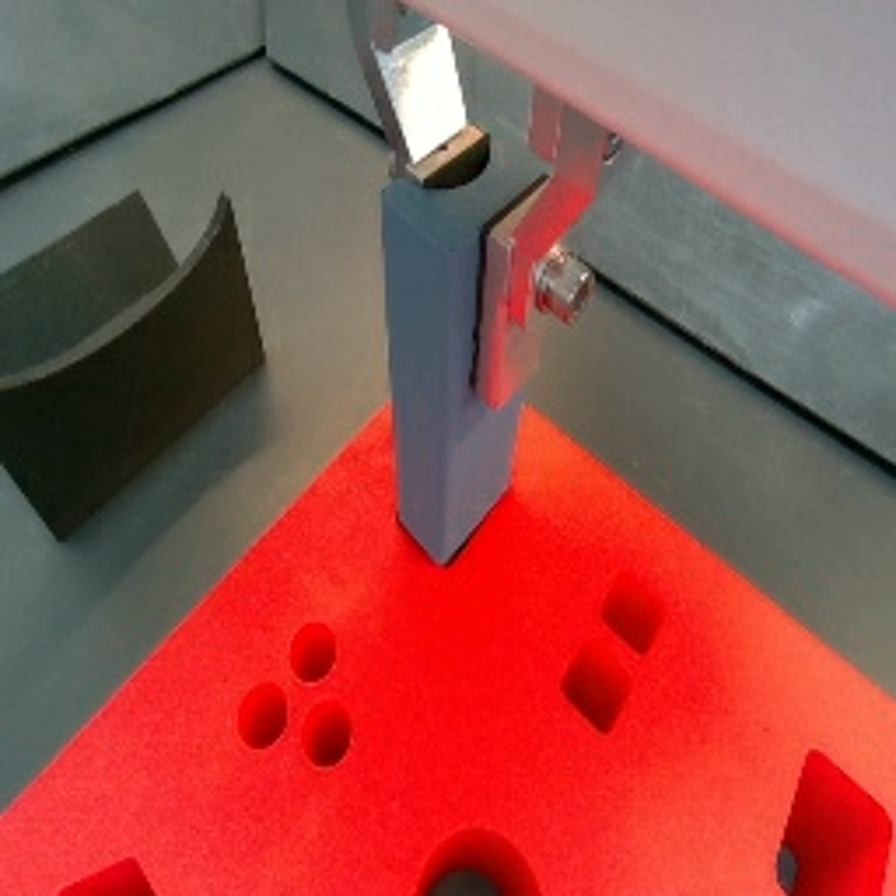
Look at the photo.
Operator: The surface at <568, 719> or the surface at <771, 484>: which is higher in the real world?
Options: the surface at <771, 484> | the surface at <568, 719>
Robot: the surface at <568, 719>
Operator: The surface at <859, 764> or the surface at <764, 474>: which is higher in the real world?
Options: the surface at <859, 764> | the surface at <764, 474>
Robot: the surface at <859, 764>
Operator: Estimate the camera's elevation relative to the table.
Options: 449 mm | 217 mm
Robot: 217 mm
